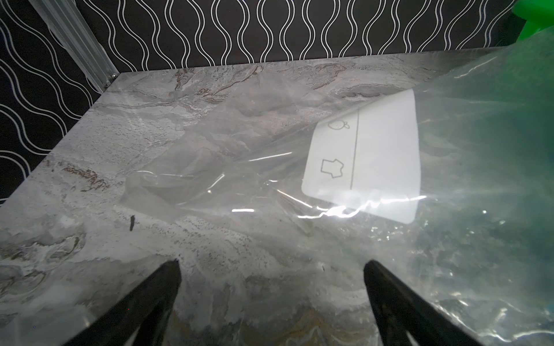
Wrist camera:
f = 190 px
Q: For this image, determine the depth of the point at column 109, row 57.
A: 383 mm
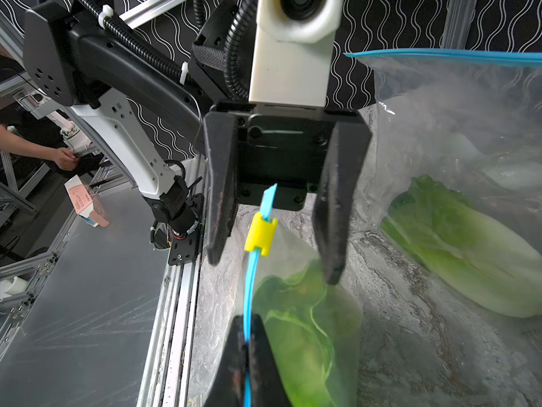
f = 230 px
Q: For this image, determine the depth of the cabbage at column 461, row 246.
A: 300 mm
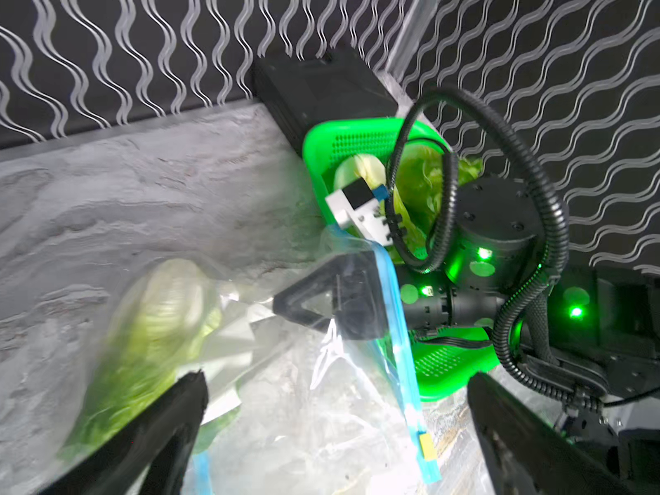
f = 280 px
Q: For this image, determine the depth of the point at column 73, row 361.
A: 310 mm
